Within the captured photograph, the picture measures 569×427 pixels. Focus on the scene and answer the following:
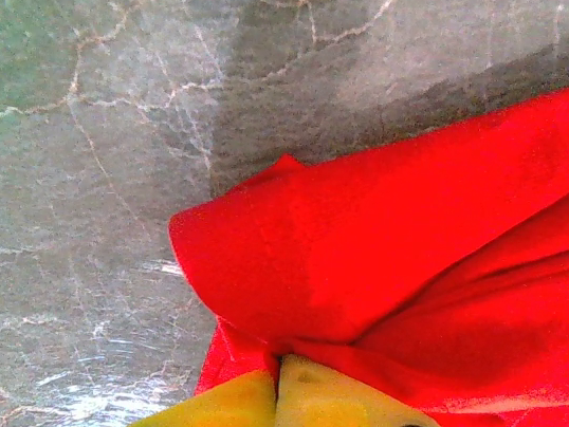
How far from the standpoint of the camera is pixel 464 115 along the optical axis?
7.5 centimetres

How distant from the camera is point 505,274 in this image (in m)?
0.082

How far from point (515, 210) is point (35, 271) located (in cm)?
9.7

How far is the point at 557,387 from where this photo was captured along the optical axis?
8.4cm

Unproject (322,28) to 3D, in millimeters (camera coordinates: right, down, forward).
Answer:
(6, -30, 68)

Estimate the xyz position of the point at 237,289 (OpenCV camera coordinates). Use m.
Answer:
(-0.009, 0.015, 0.080)

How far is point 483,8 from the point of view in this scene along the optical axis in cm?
6.7

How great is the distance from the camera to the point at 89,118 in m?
0.073

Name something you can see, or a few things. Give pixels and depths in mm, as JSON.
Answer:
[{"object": "red t-shirt", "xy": [436, 246], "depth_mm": 79}]

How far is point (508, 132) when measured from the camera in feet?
0.234

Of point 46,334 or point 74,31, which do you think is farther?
point 46,334

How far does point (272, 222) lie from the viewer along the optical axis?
0.075 m

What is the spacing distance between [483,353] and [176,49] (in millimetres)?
83

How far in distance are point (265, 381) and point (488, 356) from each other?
1.80 inches

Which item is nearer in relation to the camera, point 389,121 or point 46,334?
point 389,121

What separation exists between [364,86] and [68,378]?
0.321 feet

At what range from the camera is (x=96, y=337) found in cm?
9.6
